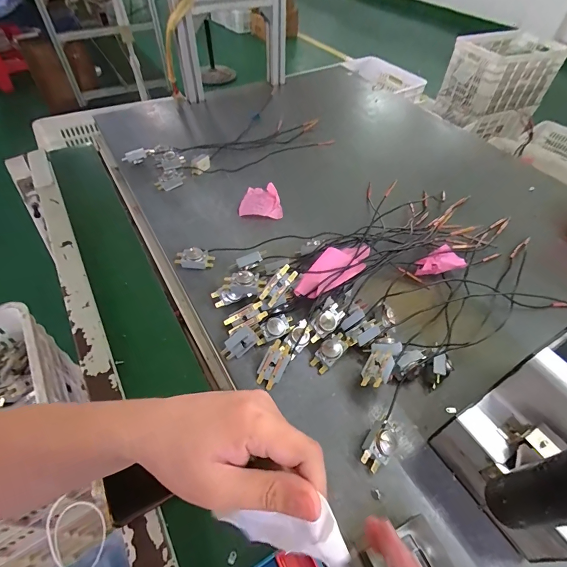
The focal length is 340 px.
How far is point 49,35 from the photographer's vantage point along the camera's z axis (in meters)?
1.500

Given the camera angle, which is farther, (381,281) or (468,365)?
(381,281)

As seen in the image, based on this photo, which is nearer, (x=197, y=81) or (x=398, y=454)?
(x=398, y=454)

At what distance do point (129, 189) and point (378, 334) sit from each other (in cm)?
52.4

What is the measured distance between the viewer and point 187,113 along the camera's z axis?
2.914ft

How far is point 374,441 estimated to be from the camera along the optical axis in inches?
14.22

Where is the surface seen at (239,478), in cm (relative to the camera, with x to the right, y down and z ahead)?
(-2.5, 10.9, 18.9)

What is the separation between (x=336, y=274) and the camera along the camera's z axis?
47.6 centimetres

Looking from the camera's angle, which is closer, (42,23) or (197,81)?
(197,81)

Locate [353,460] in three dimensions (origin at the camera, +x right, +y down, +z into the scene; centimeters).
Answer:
(7.6, 19.3, 36.9)

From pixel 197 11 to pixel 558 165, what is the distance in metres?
1.696

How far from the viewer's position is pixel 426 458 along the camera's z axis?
1.233 ft

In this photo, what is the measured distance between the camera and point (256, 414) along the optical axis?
19.7 centimetres

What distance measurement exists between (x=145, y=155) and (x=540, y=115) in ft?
7.713

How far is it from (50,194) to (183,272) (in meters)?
0.377

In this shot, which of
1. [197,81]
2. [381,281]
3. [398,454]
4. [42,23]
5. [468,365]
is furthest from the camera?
[42,23]

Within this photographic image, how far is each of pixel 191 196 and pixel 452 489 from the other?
1.941 feet

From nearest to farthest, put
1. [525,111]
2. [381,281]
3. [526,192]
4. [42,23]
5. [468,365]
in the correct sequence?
[468,365]
[381,281]
[526,192]
[42,23]
[525,111]

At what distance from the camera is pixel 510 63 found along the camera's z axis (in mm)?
1736

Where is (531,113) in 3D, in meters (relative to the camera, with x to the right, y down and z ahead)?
(1.467, -1.007, 2.005)

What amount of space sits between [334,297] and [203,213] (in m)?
0.294

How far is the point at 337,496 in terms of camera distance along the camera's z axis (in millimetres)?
347

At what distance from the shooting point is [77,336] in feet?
1.599
